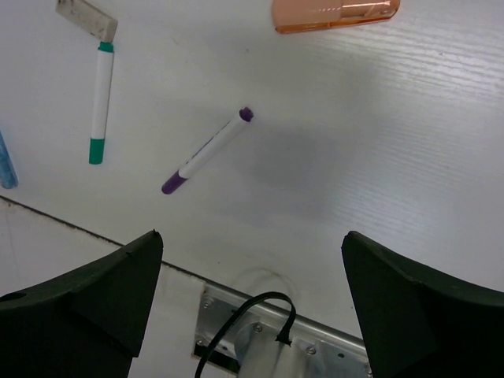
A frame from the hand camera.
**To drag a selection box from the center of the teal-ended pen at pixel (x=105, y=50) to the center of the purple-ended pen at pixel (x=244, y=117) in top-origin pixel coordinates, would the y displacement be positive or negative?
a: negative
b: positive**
b

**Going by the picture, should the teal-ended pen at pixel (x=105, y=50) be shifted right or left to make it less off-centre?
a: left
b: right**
b

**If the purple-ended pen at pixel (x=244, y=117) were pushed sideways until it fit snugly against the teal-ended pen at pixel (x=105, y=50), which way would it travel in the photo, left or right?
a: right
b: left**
b

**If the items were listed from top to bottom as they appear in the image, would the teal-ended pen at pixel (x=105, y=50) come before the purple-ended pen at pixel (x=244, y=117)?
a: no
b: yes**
b

